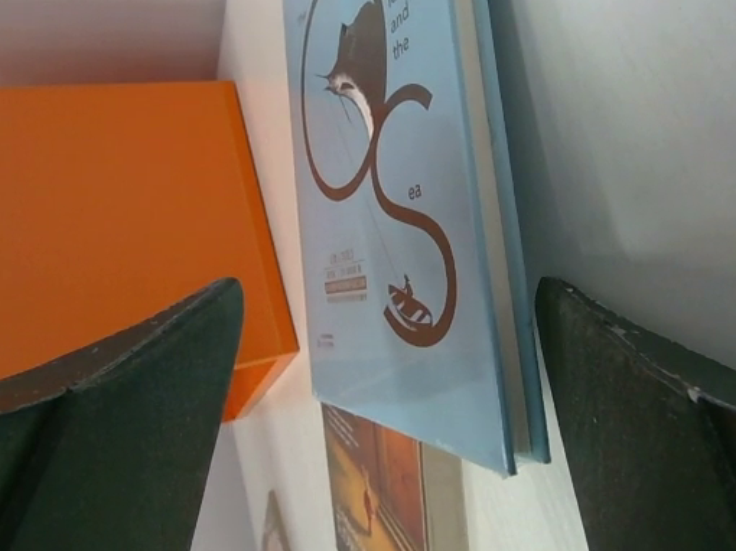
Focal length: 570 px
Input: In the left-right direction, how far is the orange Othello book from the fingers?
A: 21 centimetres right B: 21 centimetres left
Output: B
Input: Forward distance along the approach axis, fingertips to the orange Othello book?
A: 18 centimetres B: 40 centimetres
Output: A
